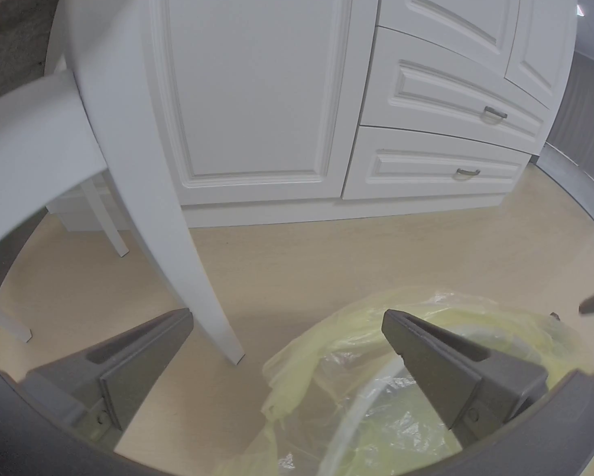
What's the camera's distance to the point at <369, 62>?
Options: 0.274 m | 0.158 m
0.274 m
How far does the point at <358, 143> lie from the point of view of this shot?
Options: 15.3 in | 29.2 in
15.3 in
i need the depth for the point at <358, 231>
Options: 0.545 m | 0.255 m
0.545 m
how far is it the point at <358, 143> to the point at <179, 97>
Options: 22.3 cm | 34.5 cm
34.5 cm
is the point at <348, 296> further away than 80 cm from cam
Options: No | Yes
No
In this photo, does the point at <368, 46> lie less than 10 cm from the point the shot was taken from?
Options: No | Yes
No
